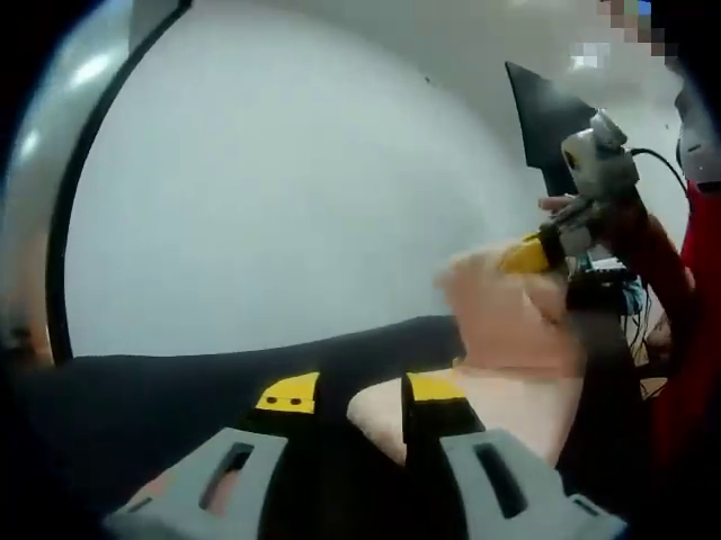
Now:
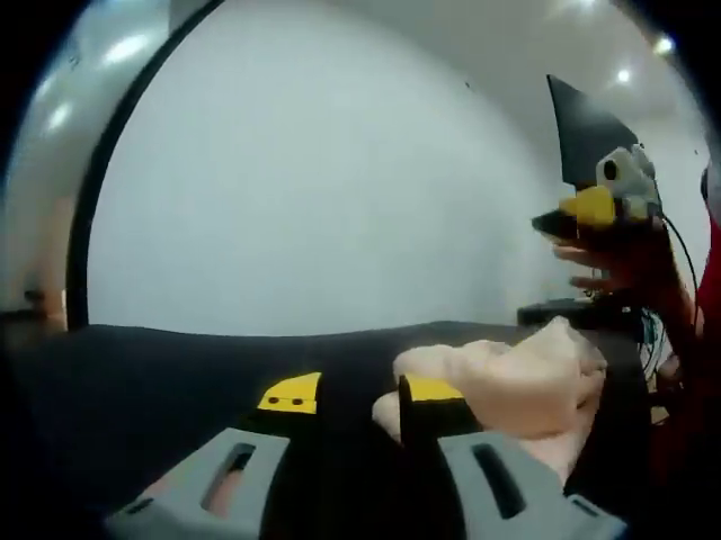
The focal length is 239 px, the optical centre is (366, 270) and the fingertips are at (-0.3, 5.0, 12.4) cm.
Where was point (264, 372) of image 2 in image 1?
[255, 382]
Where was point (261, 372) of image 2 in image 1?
[253, 383]
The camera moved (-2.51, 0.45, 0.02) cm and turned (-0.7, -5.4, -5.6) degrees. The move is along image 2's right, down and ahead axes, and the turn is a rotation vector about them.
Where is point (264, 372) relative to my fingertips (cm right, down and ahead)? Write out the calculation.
In image 1: (255, 382)
Lens distortion: too large to triangulate
Estimated depth ≈ 28.4 cm
Right of the camera ≈ -14.1 cm
Down from the camera ≈ 14.1 cm
Offset = (right, down, depth) - fingertips = (-14.1, 14.1, 28.4) - (-0.3, 5.0, 12.4) = (-13.8, 9.1, 16.0) cm
If I closed now, would that point be between the fingertips? no
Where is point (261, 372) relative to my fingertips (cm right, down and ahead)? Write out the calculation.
In image 1: (253, 383)
Lens distortion: too large to triangulate
Estimated depth ≈ 28.4 cm
Right of the camera ≈ -14.4 cm
Down from the camera ≈ 14.1 cm
Offset = (right, down, depth) - fingertips = (-14.4, 14.1, 28.4) - (-0.3, 5.0, 12.4) = (-14.1, 9.1, 16.0) cm
If I closed now, would that point be between the fingertips? no
